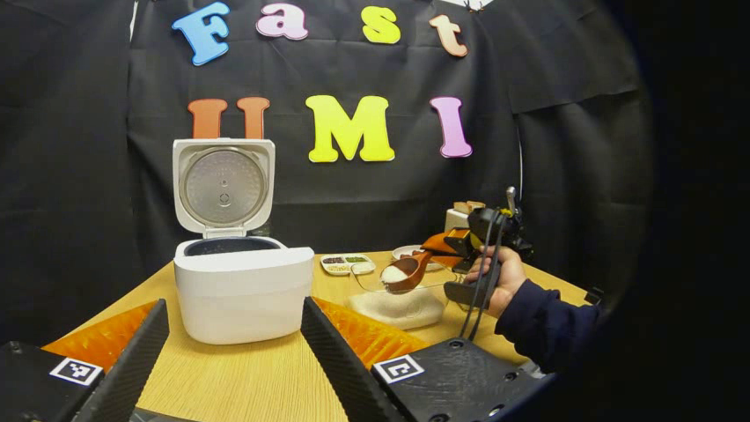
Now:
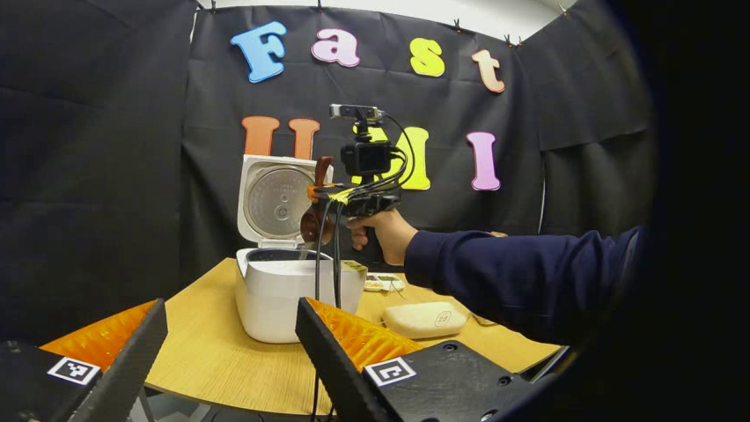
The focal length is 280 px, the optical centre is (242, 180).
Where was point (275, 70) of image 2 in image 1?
[219, 50]
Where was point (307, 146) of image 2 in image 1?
[258, 125]
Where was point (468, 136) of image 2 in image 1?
[432, 102]
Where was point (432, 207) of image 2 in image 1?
[399, 178]
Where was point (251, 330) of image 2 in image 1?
[195, 331]
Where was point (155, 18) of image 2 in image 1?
[90, 12]
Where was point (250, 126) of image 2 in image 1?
[197, 110]
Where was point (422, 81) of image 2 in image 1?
[378, 49]
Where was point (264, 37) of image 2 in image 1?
[206, 18]
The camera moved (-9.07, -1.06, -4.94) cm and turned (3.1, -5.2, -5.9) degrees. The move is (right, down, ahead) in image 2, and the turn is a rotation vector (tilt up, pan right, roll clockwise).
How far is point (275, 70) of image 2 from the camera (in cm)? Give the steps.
Same point in image 1: (219, 50)
Lens distortion: too large to triangulate
Depth ≈ 123.5 cm
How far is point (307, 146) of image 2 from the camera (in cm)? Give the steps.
Same point in image 1: (258, 125)
Lens distortion: too large to triangulate
Depth ≈ 117.9 cm
